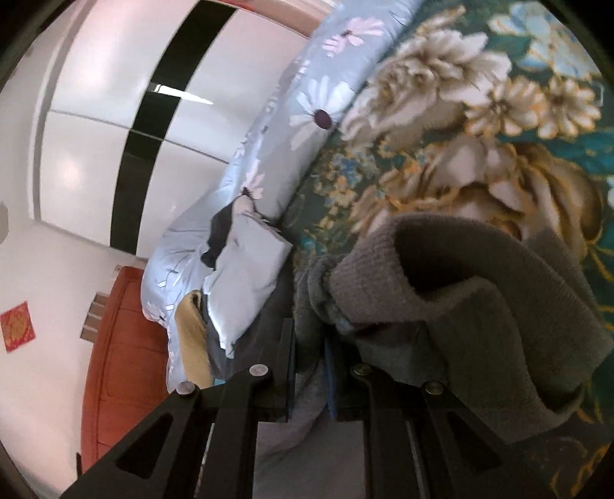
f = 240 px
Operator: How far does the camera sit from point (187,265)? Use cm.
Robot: 89.3 cm
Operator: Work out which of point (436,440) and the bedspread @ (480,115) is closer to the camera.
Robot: point (436,440)
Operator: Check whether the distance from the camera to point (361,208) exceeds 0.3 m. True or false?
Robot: false
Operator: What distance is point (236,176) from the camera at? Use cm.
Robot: 88.6 cm
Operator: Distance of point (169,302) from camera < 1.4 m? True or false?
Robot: true
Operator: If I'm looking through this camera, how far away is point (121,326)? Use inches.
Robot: 43.6 in
